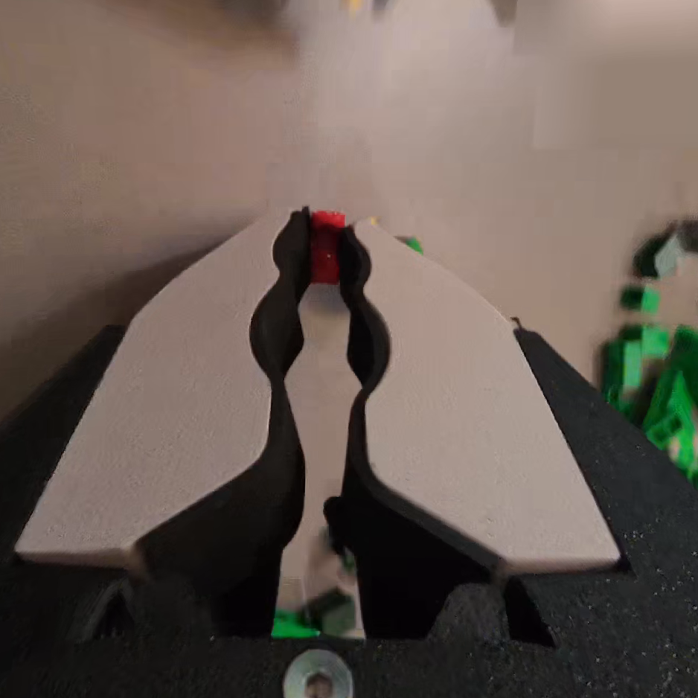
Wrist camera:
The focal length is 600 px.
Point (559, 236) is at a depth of 204 mm.
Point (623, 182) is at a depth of 218 mm.
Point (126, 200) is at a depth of 131 mm.
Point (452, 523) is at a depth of 70 mm.
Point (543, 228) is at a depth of 199 mm.
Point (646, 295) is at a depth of 219 mm.
